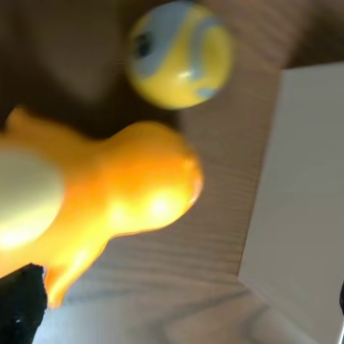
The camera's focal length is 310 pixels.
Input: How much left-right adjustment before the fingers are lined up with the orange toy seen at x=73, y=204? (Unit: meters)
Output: 0.052m to the left.
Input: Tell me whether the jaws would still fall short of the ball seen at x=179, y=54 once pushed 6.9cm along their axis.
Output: Yes.
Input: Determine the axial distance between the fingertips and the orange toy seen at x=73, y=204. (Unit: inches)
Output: 2.0in.
